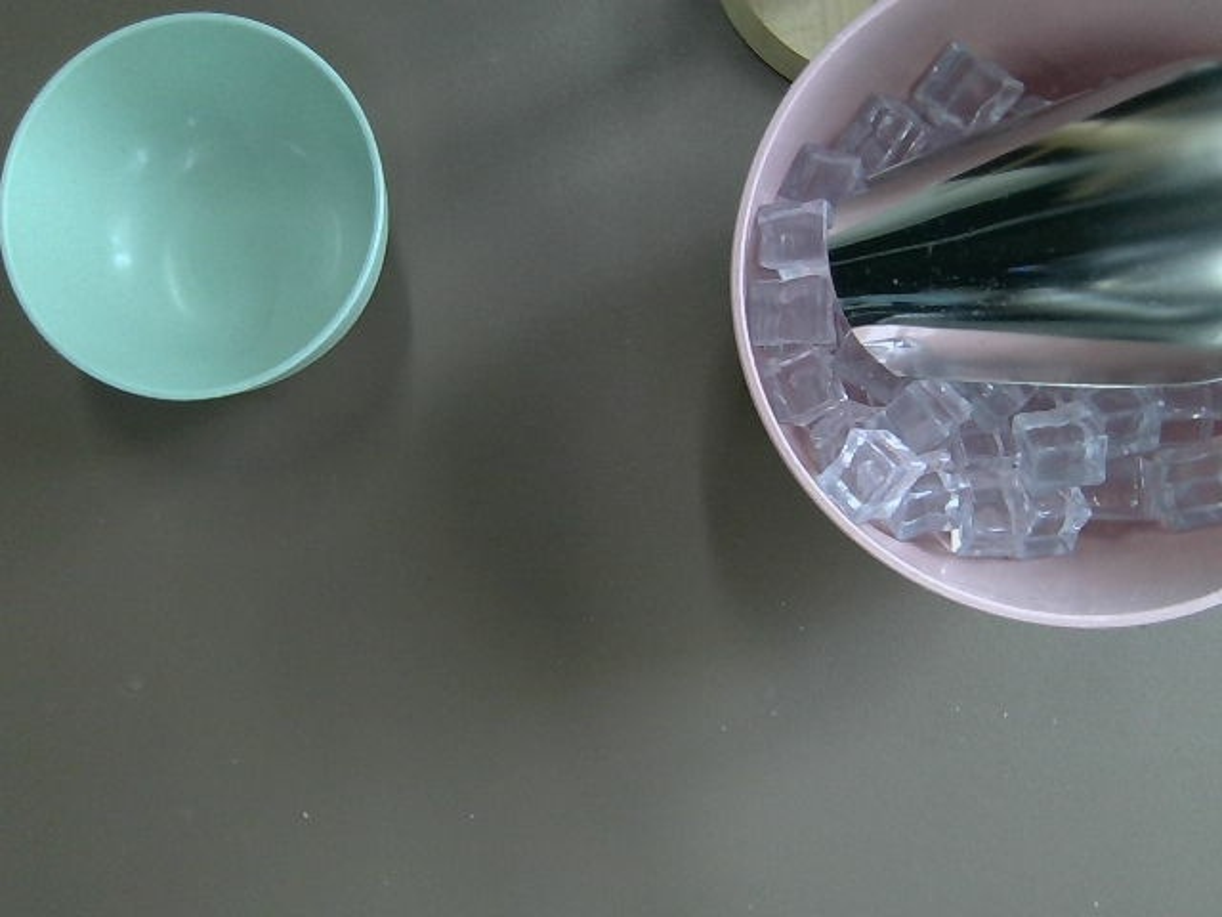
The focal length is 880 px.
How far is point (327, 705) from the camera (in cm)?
34.8
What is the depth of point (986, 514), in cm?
29.5
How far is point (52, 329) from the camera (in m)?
0.301
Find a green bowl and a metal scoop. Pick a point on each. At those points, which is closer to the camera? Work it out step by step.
Green bowl: pixel (193, 186), depth ~ 34.6 cm
Metal scoop: pixel (1045, 249), depth ~ 25.2 cm
Comparison: 25.2 < 34.6
Closer to the camera: metal scoop
